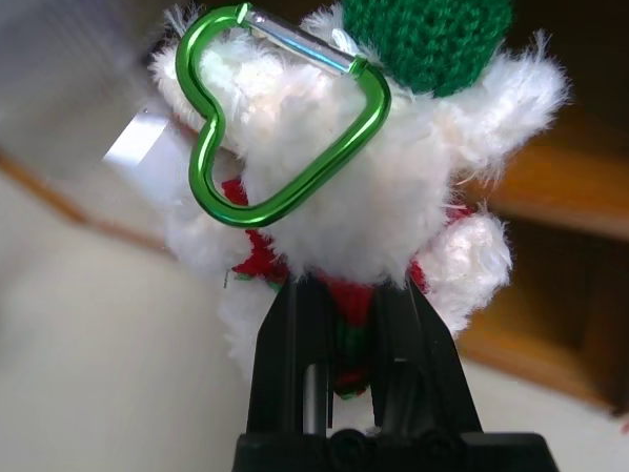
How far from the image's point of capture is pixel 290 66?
0.266ft

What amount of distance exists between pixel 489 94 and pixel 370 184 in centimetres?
3.2

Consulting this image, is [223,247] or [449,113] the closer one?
[449,113]

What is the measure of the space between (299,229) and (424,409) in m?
0.039

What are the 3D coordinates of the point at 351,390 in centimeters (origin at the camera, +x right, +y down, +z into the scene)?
(0.8, 3.3, 8.8)

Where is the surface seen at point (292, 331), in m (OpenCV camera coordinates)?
(-0.004, 0.018, 0.076)

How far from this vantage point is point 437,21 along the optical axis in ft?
0.239

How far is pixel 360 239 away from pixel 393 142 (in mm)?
19

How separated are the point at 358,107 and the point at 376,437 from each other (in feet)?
0.181

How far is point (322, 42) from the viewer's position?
0.255 feet

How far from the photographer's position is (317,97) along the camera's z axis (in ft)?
0.255

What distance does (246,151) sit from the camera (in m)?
0.083

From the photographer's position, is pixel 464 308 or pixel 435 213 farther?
pixel 464 308

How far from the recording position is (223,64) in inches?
3.25

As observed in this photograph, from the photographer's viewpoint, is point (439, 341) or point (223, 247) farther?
point (223, 247)

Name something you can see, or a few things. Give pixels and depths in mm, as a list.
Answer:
- green heart-shaped carabiner (285, 116): 78 mm

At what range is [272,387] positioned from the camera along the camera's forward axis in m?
0.070

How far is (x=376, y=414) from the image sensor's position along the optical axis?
0.078 metres
